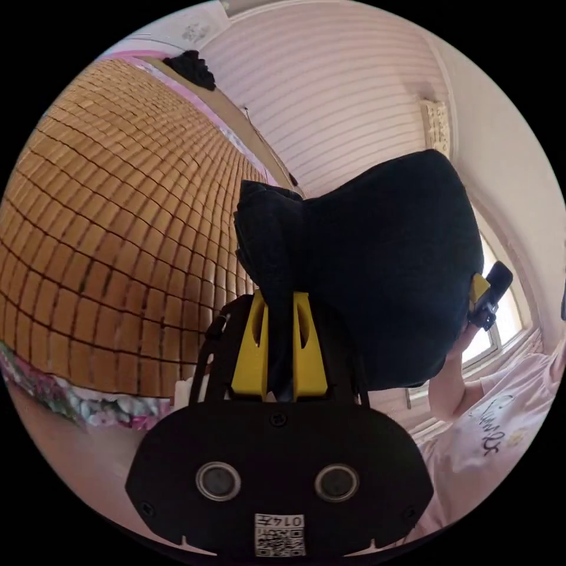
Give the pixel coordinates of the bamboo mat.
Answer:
(118, 235)

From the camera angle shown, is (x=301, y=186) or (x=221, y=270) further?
(x=301, y=186)

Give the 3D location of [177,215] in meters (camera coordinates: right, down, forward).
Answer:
(-0.172, -0.118, 0.218)

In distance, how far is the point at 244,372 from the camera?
66 millimetres

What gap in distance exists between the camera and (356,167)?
1.67 meters

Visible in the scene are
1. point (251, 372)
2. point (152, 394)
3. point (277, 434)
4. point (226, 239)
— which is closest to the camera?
point (277, 434)

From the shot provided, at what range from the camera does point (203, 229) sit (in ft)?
0.87

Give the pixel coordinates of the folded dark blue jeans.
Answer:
(384, 266)

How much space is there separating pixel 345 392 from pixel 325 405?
0.55 inches

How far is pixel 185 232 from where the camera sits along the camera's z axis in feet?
0.74

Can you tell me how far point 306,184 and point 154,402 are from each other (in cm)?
228.9

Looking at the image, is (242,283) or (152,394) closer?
(152,394)

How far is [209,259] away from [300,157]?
195.1 cm

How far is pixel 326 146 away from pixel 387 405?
9.746 ft

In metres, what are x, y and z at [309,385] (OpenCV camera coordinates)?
(0.010, 0.040, 0.062)

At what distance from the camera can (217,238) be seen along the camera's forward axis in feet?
0.96

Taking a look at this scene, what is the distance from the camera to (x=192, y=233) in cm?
23.9

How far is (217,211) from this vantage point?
31.8cm

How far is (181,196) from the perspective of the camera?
23.3cm
